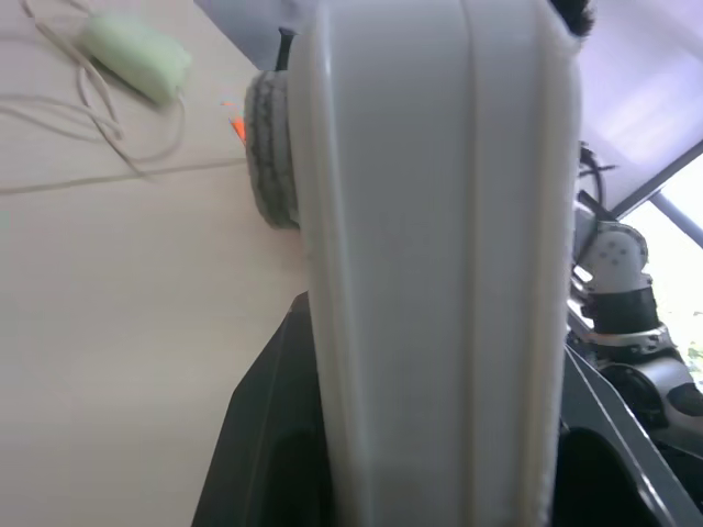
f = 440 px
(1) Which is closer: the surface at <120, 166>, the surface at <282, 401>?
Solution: surface at <282, 401>
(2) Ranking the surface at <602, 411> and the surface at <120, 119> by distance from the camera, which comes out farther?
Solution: surface at <120, 119>
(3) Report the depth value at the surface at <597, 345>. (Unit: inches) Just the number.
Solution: 16.1
